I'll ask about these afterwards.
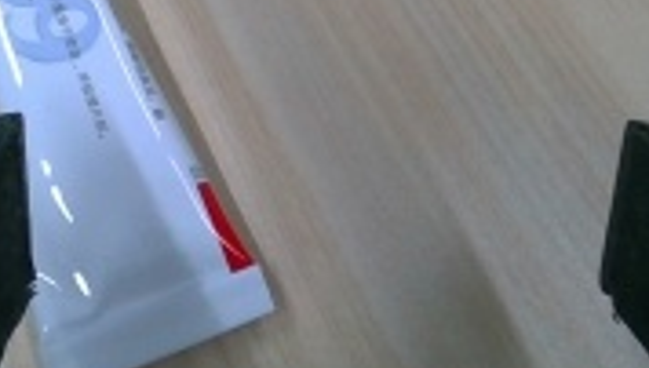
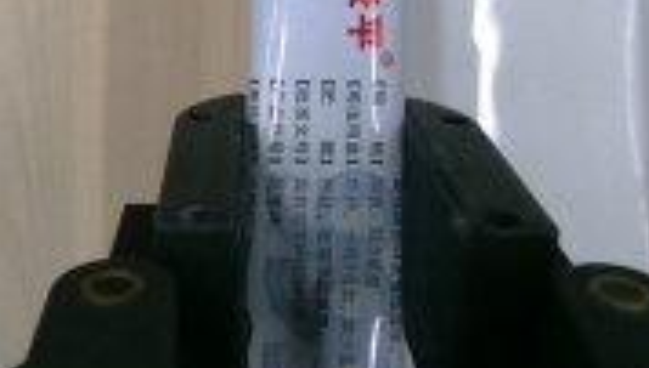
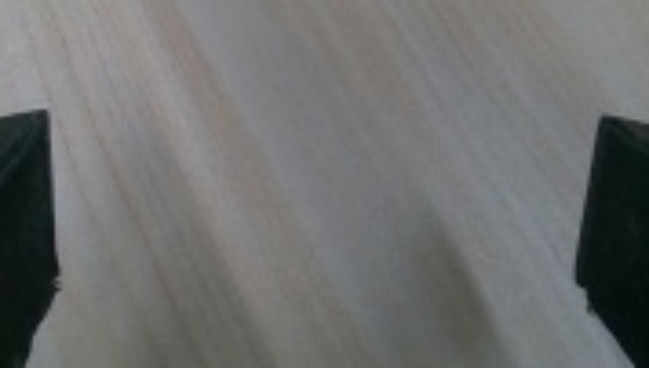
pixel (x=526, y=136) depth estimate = 13.8 cm
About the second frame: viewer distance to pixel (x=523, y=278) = 7.6 cm
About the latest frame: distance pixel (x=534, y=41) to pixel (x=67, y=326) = 9.2 cm
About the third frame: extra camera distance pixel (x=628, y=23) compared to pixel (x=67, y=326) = 2.3 cm
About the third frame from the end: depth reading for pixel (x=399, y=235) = 13.2 cm
